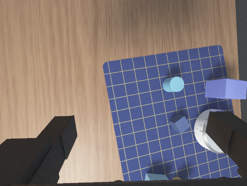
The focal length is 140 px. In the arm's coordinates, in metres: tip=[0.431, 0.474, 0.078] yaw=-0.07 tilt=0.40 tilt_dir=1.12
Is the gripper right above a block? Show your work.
Block: pixel (226, 89)
Going straight down, the gripper lands at: (117, 107)
Offset right in the picture ≈ 0.193 m
Offset up in the picture ≈ 0.028 m
Picture right, in the arm's axes = (cos(yaw), sin(yaw)) = (cos(-0.07), sin(-0.07)) = (0.998, -0.070)
Picture up, in the arm's axes = (-sin(yaw), cos(yaw)) = (0.070, 0.998)
Move = offset right × picture right + offset up × picture up = 0.193 × (0.998, -0.070) + 0.028 × (0.070, 0.998) = (0.195, 0.014) m
Goal = tip + move = (0.431, 0.474) + (0.195, 0.014) = (0.626, 0.488) m
Distance to move = √(0.195² + 0.014²) = 0.196 m
Lined up (within 0.02 m)? 0.196 ≥ 0.02, so no
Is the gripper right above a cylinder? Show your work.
Cylinder: pixel (173, 84)
Going straight down, the gripper lands at: (117, 107)
Offset right in the picture ≈ 0.100 m
Offset up in the picture ≈ 0.040 m
Picture right, in the arm's axes = (cos(yaw), sin(yaw)) = (cos(-0.07), sin(-0.07)) = (0.998, -0.070)
Picture up, in the arm's axes = (-sin(yaw), cos(yaw)) = (0.070, 0.998)
Move = offset right × picture right + offset up × picture up = 0.100 × (0.998, -0.070) + 0.040 × (0.070, 0.998) = (0.103, 0.033) m
Goal = tip + move = (0.431, 0.474) + (0.103, 0.033) = (0.534, 0.507) m
Distance to move = √(0.103² + 0.033²) = 0.108 m
Lined up (within 0.02 m)? 0.108 ≥ 0.02, so no
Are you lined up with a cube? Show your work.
Cube: pixel (179, 123)
Going straight down, the gripper lands at: (117, 107)
Offset right in the picture ≈ 0.117 m
Offset up in the picture ≈ -0.035 m
Picture right, in the arm's axes = (cos(yaw), sin(yaw)) = (cos(-0.07), sin(-0.07)) = (0.998, -0.070)
Picture up, in the arm's axes = (-sin(yaw), cos(yaw)) = (0.070, 0.998)
Move = offset right × picture right + offset up × picture up = 0.117 × (0.998, -0.070) + (-0.035) × (0.070, 0.998) = (0.114, -0.043) m
Goal = tip + move = (0.431, 0.474) + (0.114, -0.043) = (0.545, 0.431) m
Distance to move = √(0.114² + (-0.043)²) = 0.122 m
Lined up (within 0.02 m)? 0.122 ≥ 0.02, so no
